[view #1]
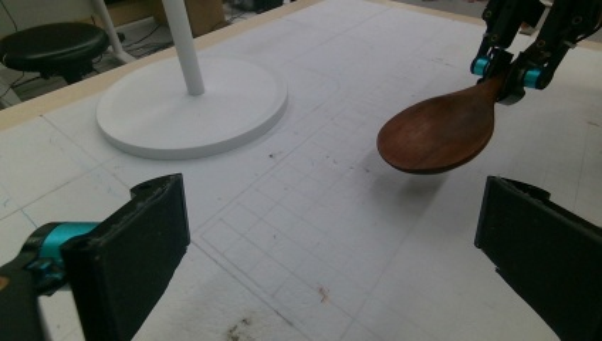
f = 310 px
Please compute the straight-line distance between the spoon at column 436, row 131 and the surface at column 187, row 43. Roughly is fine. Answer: 253 millimetres
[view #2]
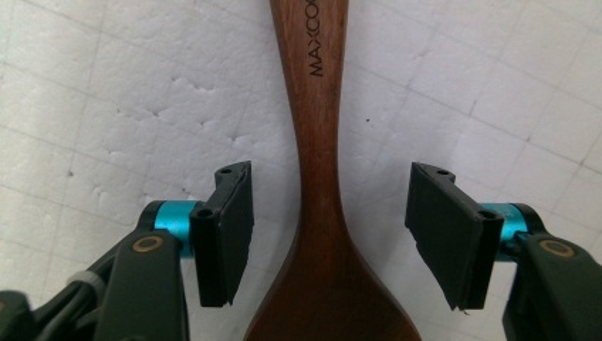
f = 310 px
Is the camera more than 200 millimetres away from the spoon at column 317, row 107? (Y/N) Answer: N
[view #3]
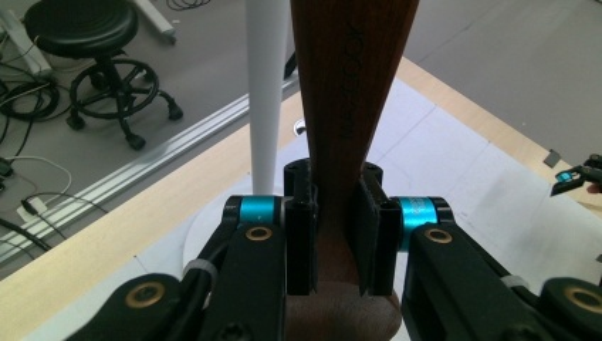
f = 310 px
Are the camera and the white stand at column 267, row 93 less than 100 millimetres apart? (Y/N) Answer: N
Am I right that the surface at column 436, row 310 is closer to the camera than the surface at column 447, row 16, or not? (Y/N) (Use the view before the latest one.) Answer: N
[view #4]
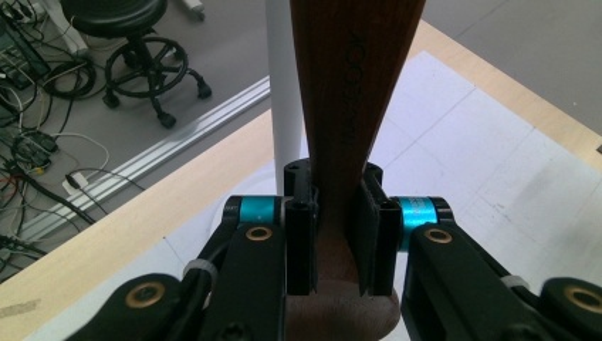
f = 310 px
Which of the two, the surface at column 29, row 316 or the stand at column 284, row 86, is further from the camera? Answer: the surface at column 29, row 316
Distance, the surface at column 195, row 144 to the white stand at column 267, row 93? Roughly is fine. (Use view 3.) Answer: 1205 millimetres
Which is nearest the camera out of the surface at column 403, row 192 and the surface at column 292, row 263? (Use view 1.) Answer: the surface at column 292, row 263
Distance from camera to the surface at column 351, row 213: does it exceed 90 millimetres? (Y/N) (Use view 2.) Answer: Y
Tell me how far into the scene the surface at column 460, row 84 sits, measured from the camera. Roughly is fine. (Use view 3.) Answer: 1745 millimetres
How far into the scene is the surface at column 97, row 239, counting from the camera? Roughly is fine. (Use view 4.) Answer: 433 millimetres
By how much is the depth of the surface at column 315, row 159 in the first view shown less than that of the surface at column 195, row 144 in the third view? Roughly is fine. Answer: 1014 millimetres
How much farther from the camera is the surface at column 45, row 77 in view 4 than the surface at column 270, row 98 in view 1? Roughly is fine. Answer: 997 millimetres
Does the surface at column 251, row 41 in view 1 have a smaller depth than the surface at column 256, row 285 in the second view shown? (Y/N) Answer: N
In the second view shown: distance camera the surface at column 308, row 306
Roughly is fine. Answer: 104 millimetres
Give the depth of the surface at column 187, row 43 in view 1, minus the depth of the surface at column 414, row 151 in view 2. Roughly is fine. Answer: 207 millimetres
